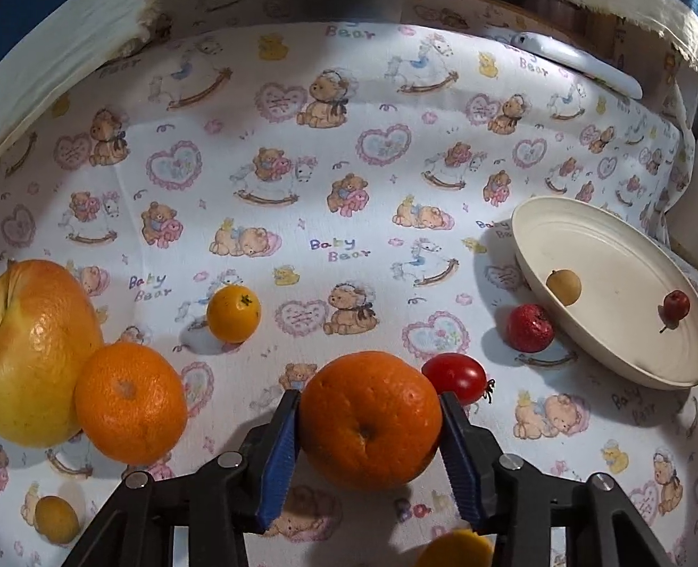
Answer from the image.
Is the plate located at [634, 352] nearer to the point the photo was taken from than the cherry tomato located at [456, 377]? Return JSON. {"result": false}
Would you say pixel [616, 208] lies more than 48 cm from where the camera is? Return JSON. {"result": false}
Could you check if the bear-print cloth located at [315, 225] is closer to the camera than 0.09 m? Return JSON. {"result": false}
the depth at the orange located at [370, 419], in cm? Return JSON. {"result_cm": 9.1}
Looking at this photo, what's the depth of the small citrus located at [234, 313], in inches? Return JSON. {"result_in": 5.7}
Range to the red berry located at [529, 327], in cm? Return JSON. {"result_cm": 14.4}
